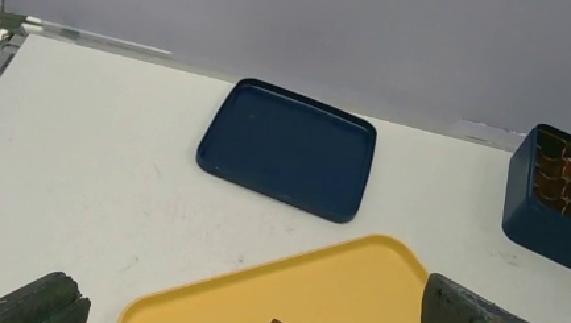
The distance between the lens and the spot at pixel (161, 71) is 71 cm.
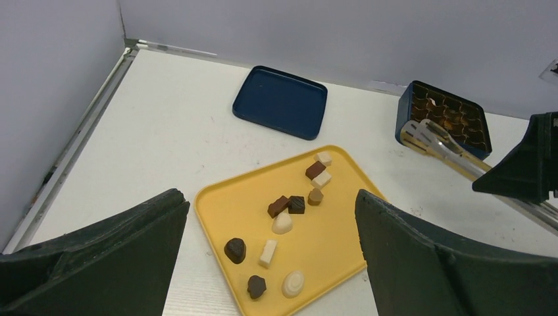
The distance between the lens and the spot at pixel (489, 126) is 74 cm.
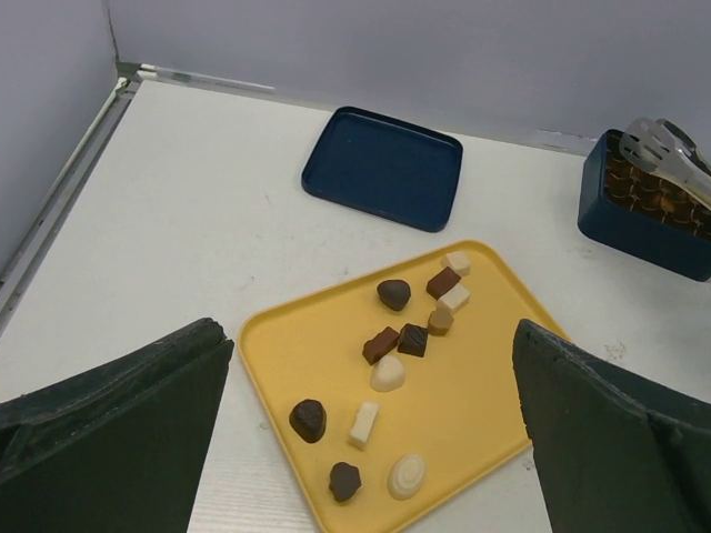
The distance between the lens and the spot at pixel (658, 279) is 58 cm.
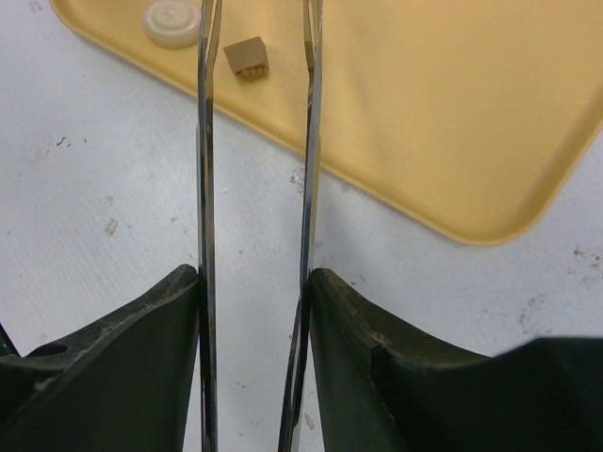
The distance between the lens and the spot at pixel (421, 173) is 23 cm.
